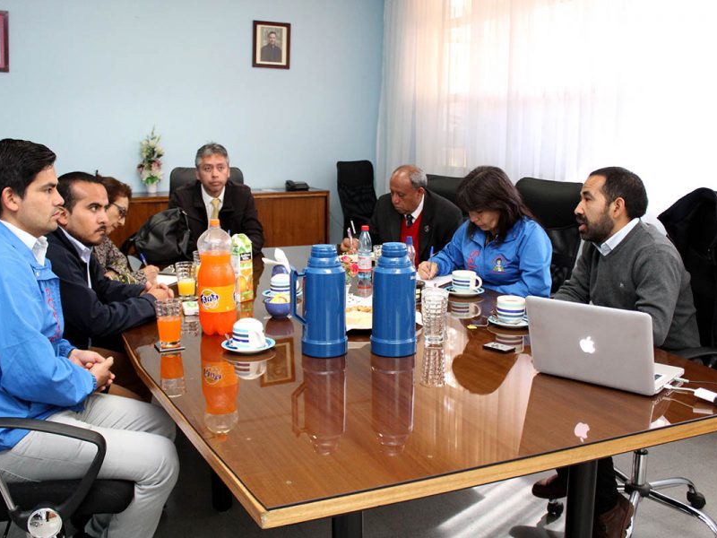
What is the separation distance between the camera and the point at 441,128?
5.65 metres

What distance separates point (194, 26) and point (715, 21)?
3.85 metres

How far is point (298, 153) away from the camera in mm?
6341

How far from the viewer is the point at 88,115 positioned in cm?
552

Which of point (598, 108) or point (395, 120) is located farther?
point (395, 120)

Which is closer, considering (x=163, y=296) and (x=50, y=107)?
(x=163, y=296)

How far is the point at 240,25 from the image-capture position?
5.94 metres

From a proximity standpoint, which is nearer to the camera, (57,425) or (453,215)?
(57,425)

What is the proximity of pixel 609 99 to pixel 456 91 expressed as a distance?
1.56 metres

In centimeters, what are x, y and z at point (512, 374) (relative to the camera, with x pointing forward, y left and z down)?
(181, -38, 26)

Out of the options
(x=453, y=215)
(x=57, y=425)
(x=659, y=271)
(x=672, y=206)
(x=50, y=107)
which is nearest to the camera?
(x=57, y=425)

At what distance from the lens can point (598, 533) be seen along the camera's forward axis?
2.13 metres

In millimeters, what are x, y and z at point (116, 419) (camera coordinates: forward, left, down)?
(2061, 688, 428)

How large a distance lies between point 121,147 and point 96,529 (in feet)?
13.2

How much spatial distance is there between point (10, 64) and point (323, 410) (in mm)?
4777

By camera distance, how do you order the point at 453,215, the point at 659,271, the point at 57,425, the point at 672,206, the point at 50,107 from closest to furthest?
the point at 57,425 < the point at 659,271 < the point at 672,206 < the point at 453,215 < the point at 50,107

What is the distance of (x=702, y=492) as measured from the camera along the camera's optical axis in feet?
9.07

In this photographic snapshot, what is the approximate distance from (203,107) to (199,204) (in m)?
2.13

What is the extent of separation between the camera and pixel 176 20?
18.8ft

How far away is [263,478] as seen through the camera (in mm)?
1250

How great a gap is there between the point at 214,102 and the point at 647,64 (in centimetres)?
342

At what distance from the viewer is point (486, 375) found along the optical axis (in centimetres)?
180

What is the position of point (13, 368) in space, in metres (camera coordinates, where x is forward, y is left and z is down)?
(1.69, 0.81, 0.23)
